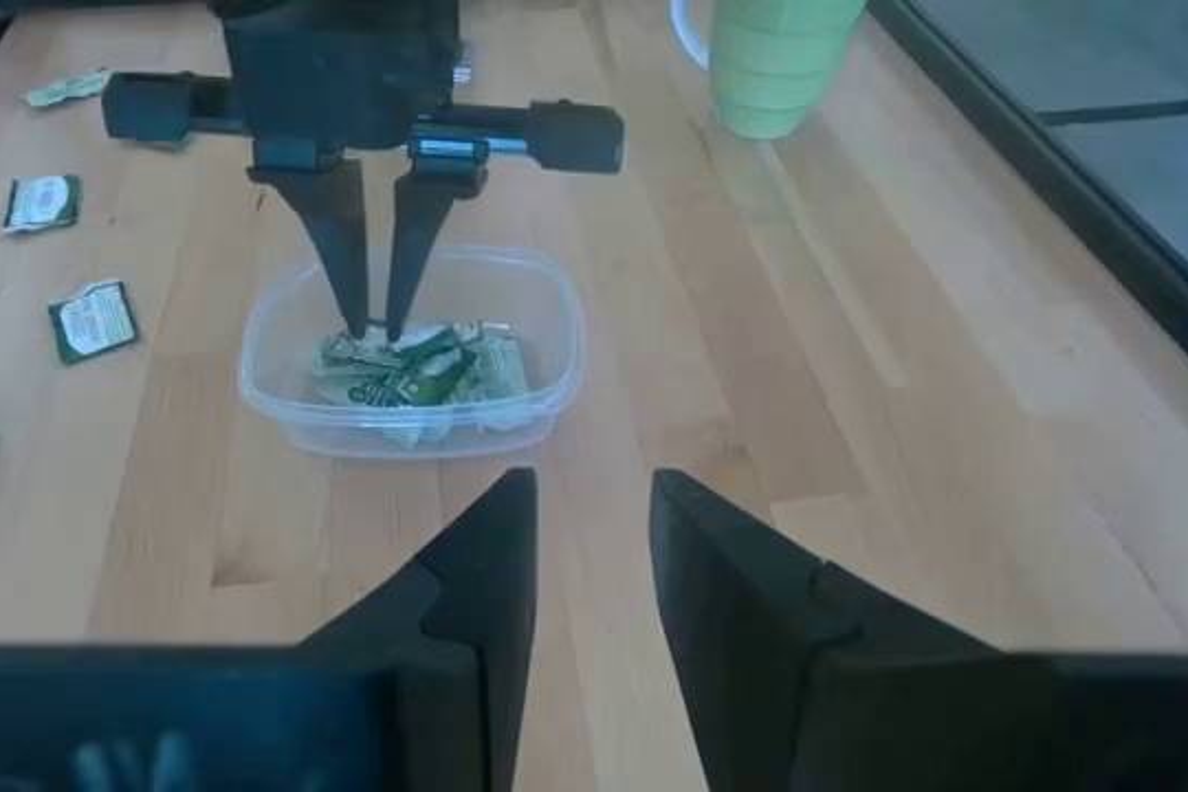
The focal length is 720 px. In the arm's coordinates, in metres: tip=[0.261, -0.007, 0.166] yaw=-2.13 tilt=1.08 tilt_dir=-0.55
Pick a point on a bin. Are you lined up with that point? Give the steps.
Bin: at (414, 377)
Spot straight below the gripper: (559, 788)
Offset right in the picture: about -0.061 m
Offset up in the picture: about 0.162 m
Picture right, in the arm's axes = (cos(yaw), sin(yaw)) = (cos(-2.13), sin(-2.13)) = (-0.531, -0.848)
Picture up, in the arm's axes = (-sin(yaw), cos(yaw)) = (0.848, -0.531)
Move = offset right * picture right + offset up * picture up = -0.061 * (-0.531, -0.848) + 0.162 * (0.848, -0.531) = (0.170, -0.034) m
New position = tip + move = (0.261, -0.007) + (0.170, -0.034) = (0.431, -0.041) m
Distance to move = sqrt(0.170^2 + (-0.034)^2) = 0.173 m
Lined up (within 0.02 m)? 0.173 >= 0.02, so no
